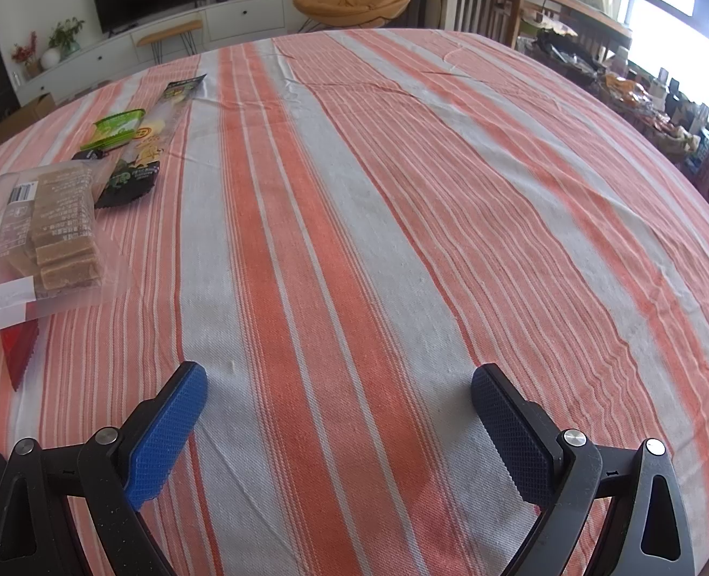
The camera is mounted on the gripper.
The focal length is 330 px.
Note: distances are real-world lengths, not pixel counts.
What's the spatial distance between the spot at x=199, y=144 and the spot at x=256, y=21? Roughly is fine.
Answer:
2626 mm
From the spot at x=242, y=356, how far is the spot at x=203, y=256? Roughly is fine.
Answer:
58 mm
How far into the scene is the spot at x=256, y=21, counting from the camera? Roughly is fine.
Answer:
1866 mm
